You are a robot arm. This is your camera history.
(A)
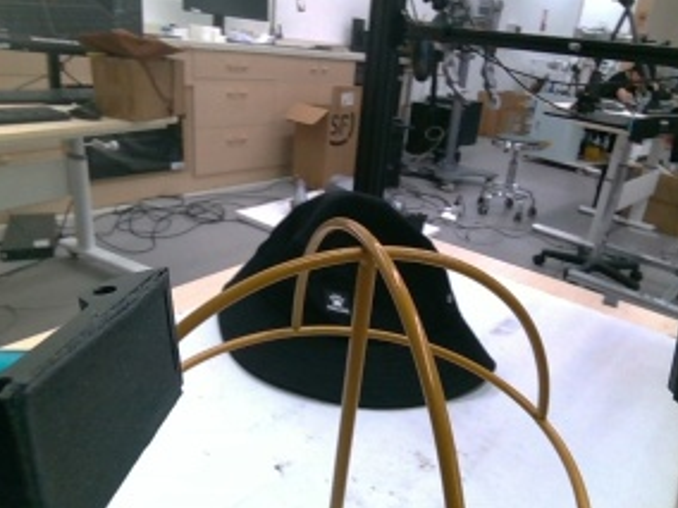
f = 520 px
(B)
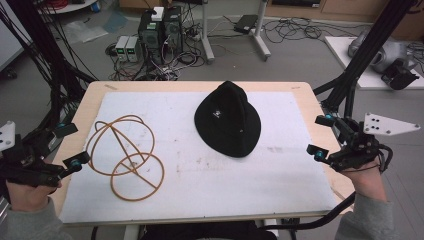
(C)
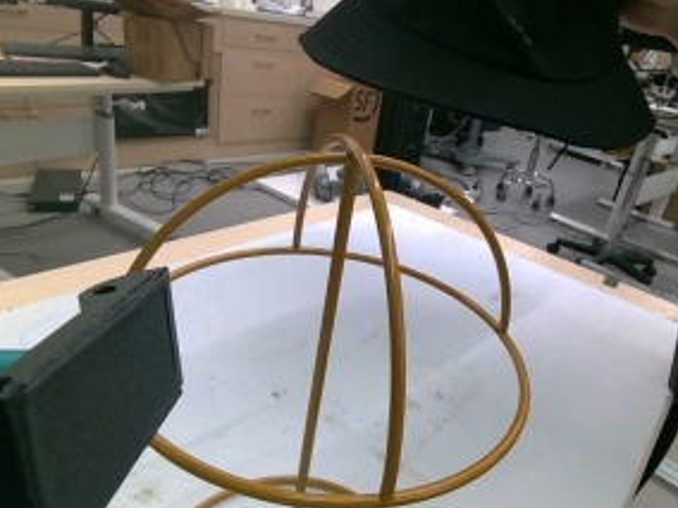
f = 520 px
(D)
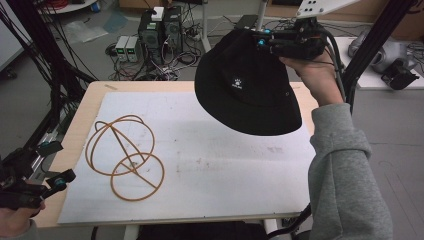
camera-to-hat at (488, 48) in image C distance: 39.1 cm
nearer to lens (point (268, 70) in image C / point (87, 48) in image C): point (87, 48) in image C
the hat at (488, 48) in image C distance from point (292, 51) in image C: 306.1 cm
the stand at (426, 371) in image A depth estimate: 11.6 cm
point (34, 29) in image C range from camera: 229.0 cm
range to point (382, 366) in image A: 52.7 cm
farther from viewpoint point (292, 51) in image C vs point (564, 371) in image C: point (292, 51) in image C
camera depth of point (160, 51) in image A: 163.7 cm
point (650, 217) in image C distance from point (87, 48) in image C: 327.2 cm
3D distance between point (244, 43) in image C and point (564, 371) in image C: 288.5 cm
